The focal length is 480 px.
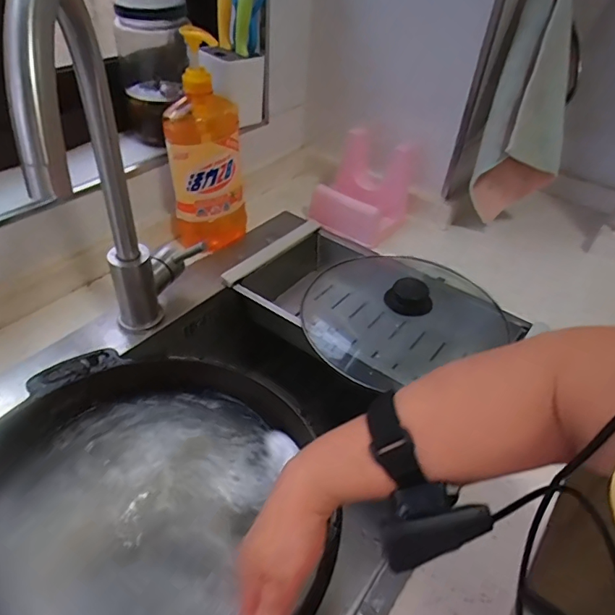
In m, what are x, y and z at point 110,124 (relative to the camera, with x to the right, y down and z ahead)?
(-0.175, -0.163, 0.430)

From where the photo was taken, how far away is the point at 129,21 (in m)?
0.601

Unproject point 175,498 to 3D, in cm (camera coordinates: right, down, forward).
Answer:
(-13.0, 18.8, 47.8)

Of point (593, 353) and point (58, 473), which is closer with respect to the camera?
point (593, 353)

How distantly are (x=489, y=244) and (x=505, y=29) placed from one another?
31.1 centimetres

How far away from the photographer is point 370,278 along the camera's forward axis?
719 mm

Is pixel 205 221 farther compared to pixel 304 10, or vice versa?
pixel 304 10

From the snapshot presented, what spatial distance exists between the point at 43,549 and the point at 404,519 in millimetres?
325

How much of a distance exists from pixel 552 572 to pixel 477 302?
644 mm

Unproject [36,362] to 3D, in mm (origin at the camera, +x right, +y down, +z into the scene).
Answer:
(-301, 61, 537)

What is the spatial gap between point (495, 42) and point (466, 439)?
21.50 inches

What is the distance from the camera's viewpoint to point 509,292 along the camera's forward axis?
70.2 cm

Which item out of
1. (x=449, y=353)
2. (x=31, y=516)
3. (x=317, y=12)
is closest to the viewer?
(x=31, y=516)

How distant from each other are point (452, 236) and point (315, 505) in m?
0.576

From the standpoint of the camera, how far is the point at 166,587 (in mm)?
425

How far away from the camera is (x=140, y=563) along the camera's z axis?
437mm

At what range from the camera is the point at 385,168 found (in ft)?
2.586

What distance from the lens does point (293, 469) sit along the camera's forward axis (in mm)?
332

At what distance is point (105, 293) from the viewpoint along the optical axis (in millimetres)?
625

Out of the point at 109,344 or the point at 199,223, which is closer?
the point at 109,344

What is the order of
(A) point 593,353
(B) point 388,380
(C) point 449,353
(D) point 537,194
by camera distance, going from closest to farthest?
1. (A) point 593,353
2. (B) point 388,380
3. (C) point 449,353
4. (D) point 537,194

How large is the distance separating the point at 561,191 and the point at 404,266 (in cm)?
37.7

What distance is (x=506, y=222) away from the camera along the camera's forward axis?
0.830 m
